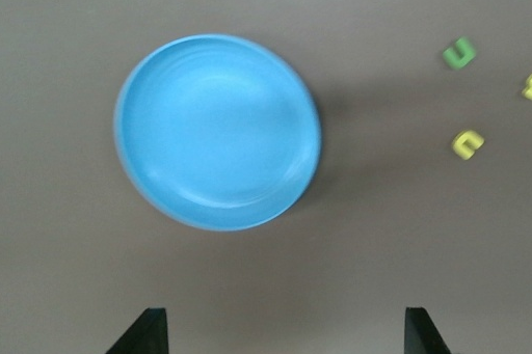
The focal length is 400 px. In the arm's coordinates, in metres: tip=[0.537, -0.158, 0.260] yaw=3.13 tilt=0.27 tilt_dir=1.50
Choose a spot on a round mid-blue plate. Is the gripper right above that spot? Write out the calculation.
Round mid-blue plate: pixel (218, 129)
Spot straight below the gripper: (305, 139)
Error right in the image ≈ -0.088 m
Error up in the image ≈ 0.008 m
Image right, in the arm's axes = (cos(yaw), sin(yaw)) = (cos(3.13), sin(3.13)) = (-1.000, 0.012)
Image up, in the arm's axes = (-sin(yaw), cos(yaw)) = (-0.012, -1.000)
Move = error right × image right + error up × image up = -0.088 × (-1.000, 0.012) + 0.008 × (-0.012, -1.000) = (0.088, -0.009) m
Goal = tip + move = (0.537, -0.158) + (0.088, -0.009) = (0.625, -0.167) m
Length of the move = √(0.088² + (-0.009)²) = 0.088 m
Lined up (within 0.02 m)? 0.088 ≥ 0.02, so no
